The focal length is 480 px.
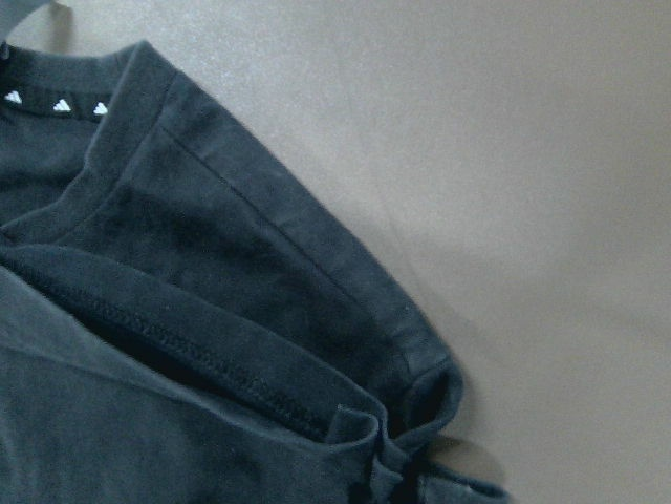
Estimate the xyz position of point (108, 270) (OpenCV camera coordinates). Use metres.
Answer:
(-0.082, 0.007, 0.173)

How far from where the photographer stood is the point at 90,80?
0.592 ft

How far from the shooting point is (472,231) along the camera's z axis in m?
0.158

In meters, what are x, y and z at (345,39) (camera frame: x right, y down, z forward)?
(0.003, -0.073, 0.169)

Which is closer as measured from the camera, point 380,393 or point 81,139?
point 380,393

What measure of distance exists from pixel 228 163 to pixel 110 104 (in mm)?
43

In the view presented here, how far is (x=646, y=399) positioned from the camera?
145mm

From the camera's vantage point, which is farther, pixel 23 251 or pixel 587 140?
pixel 23 251

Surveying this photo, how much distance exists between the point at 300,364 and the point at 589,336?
9.1 centimetres

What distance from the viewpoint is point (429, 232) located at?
6.32 inches

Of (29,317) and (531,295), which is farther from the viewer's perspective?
(29,317)

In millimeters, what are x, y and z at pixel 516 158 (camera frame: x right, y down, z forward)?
(58, -30, 156)

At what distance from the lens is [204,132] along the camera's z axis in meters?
0.166

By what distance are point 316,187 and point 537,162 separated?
7.3 centimetres

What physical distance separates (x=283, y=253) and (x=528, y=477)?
10.5 centimetres

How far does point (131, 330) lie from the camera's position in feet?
0.547

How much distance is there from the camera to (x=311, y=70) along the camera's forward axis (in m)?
0.171

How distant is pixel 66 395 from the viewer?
0.181 meters

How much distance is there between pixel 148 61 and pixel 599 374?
176 millimetres

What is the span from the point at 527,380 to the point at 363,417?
5.3cm

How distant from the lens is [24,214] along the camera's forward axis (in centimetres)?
18.7
